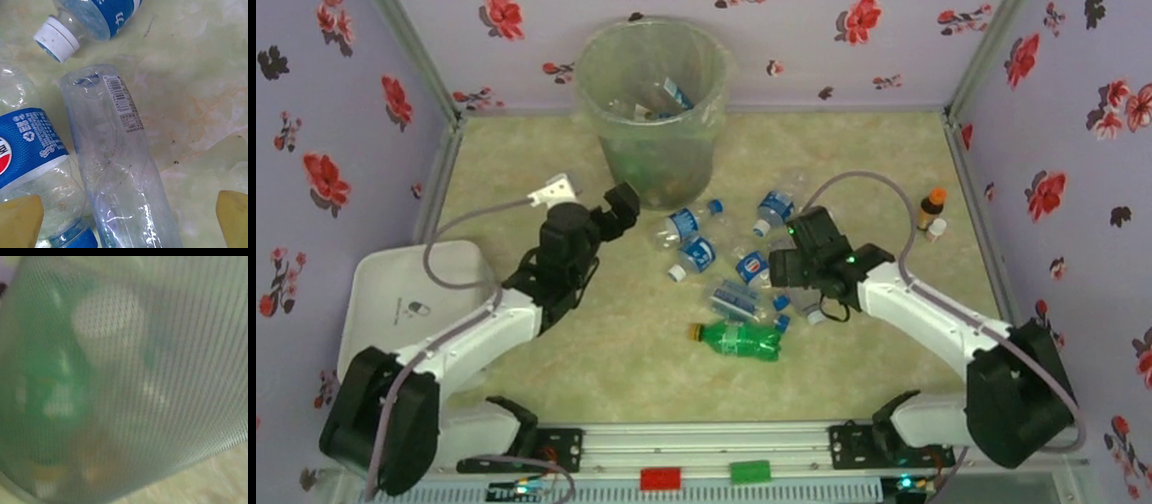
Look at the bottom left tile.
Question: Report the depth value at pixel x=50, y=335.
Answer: Around 19.6 cm.

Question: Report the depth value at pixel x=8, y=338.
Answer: Around 22.6 cm.

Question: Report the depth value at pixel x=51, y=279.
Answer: Around 18.7 cm.

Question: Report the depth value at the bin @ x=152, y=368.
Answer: Around 17.8 cm.

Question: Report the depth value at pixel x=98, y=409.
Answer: Around 20.5 cm.

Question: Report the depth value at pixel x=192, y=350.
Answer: Around 16.5 cm.

